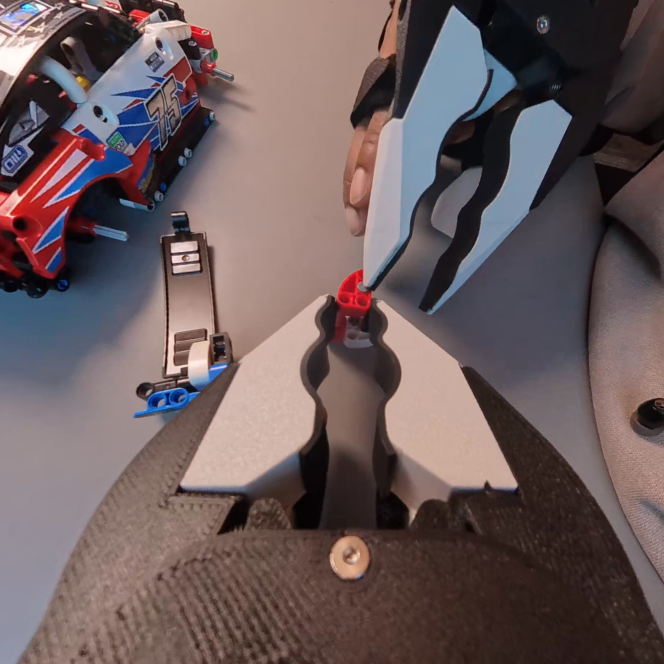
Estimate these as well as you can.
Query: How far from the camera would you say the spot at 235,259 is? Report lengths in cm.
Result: 19 centimetres
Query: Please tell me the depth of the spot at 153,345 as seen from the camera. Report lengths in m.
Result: 0.17 metres
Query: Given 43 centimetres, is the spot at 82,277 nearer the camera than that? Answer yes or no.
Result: yes
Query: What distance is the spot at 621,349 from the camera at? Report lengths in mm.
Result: 175 millimetres
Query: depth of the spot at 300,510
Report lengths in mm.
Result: 143 millimetres
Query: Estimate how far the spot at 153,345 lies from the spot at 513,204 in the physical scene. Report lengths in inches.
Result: 7 inches
